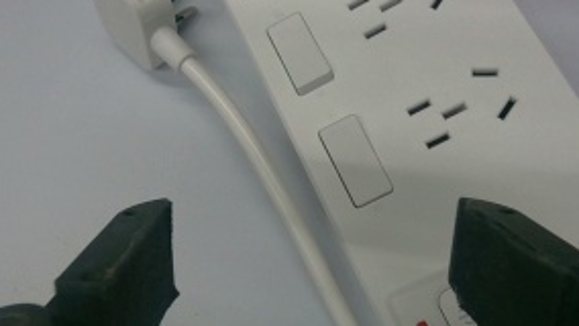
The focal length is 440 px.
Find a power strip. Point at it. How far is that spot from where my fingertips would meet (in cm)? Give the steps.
Where the fingertips would meet: pixel (307, 227), depth: about 11.2 cm
Power strip: pixel (433, 115), depth: about 14.3 cm
Ahead = object depth - fingertip depth = 14.3 - 11.2 = 3.1 cm
Right of the fingertips: about 4.3 cm
Down from the fingertips: about -3.4 cm
Total distance = sqrt(ahead^2 + right^2 + down^2) = sqrt(3.1^2 + 4.3^2 + (-3.4)^2) = 6.3 cm
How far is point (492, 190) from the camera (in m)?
0.136
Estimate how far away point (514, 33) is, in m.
0.142
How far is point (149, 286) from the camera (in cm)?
8.3
